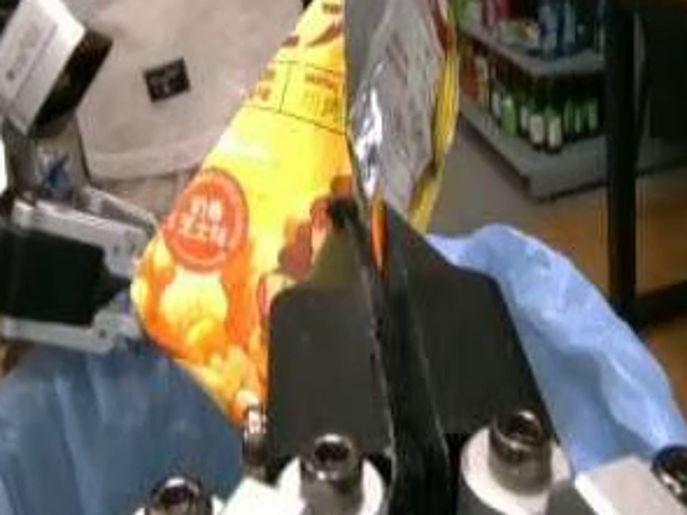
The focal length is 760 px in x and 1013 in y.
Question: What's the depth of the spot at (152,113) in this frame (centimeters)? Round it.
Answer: 82

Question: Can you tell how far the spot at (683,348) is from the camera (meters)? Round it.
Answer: 1.96

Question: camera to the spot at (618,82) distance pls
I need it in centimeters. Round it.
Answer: 181

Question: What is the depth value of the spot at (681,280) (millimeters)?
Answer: 2188

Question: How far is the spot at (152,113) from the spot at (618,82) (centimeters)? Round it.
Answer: 132

